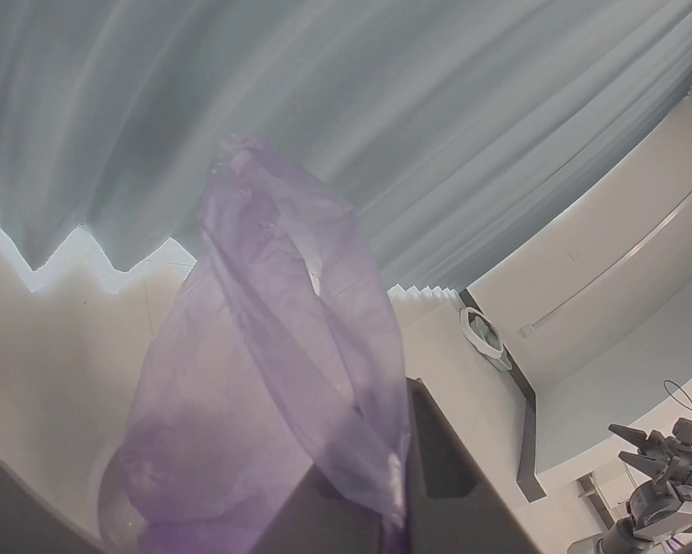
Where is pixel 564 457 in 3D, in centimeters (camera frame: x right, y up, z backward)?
(91.7, -84.5, -97.8)

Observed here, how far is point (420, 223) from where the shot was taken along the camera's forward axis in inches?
35.28

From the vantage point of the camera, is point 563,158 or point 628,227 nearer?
point 563,158

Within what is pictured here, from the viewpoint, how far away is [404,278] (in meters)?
1.298

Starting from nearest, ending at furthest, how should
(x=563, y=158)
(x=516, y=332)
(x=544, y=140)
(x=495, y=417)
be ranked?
(x=544, y=140)
(x=563, y=158)
(x=495, y=417)
(x=516, y=332)

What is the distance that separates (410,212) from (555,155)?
679 mm

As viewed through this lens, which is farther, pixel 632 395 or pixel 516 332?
pixel 516 332

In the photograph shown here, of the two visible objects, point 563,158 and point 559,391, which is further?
point 559,391

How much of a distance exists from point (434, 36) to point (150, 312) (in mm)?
707

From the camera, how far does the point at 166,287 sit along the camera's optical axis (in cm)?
59.4

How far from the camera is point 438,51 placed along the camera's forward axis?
1.148ft

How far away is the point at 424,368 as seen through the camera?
1168 millimetres

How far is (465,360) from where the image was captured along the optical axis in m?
1.540

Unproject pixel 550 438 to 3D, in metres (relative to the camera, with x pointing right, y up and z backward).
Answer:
(1.018, -0.886, -1.209)

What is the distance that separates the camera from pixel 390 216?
0.801 meters

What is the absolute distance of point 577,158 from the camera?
99.7 cm

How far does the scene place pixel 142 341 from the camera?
0.490 meters

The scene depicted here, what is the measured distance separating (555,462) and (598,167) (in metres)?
1.640

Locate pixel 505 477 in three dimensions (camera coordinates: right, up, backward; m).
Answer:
(0.638, -0.888, -1.018)

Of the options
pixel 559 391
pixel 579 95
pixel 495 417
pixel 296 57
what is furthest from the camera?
pixel 559 391

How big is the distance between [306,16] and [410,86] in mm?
213

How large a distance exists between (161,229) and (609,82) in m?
1.343

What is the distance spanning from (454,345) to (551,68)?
141.0 centimetres
